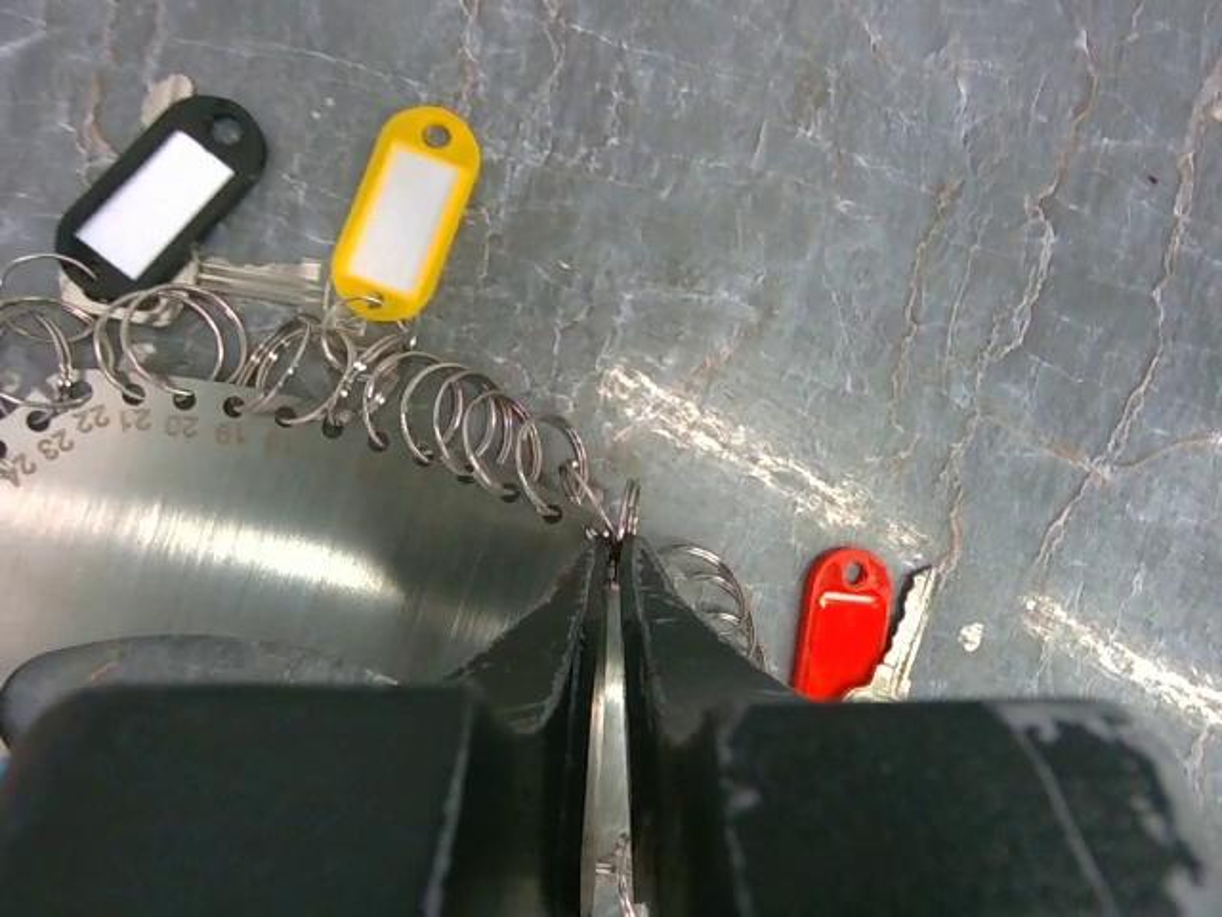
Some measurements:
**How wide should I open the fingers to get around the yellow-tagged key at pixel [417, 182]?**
I'd put it at 0.022 m.

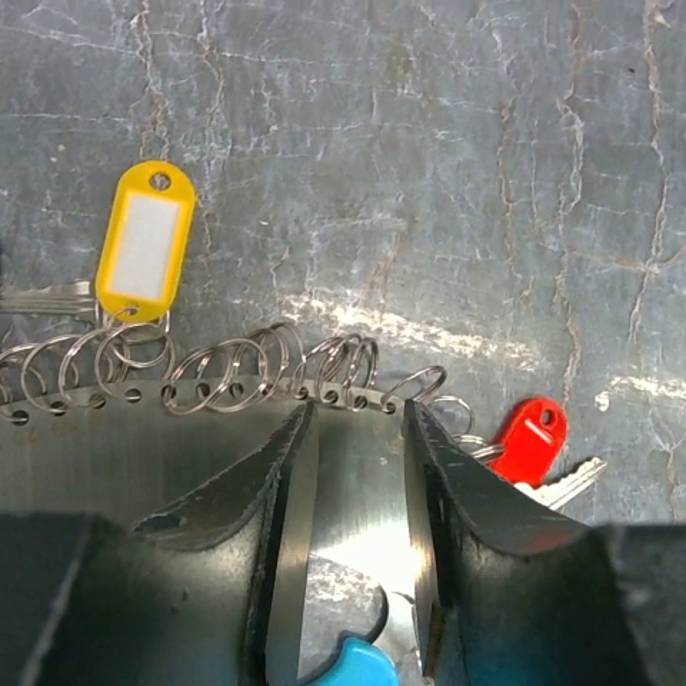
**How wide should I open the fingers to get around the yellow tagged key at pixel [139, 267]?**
I'd put it at 0.021 m.

